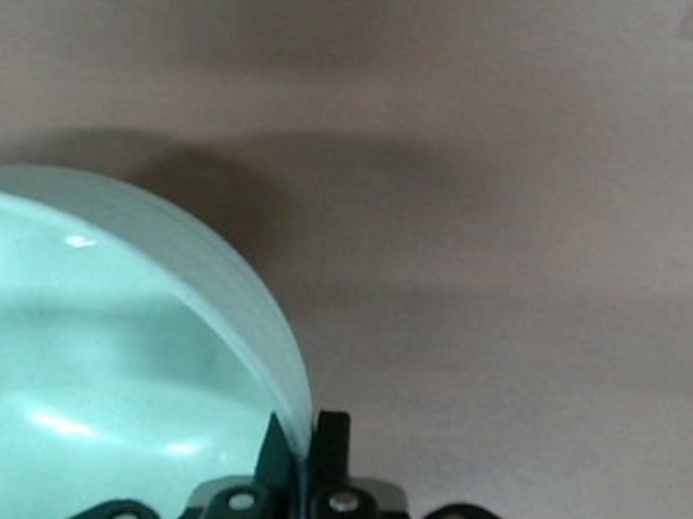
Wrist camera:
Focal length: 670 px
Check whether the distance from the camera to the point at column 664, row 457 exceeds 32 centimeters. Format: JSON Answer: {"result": false}
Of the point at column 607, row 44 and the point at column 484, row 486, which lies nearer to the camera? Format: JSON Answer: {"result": "point at column 607, row 44"}
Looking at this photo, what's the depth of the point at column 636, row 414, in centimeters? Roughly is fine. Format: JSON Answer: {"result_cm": 21}
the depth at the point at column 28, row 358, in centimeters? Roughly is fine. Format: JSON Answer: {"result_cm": 19}
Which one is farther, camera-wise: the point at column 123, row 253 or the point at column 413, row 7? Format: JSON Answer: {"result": "point at column 413, row 7"}
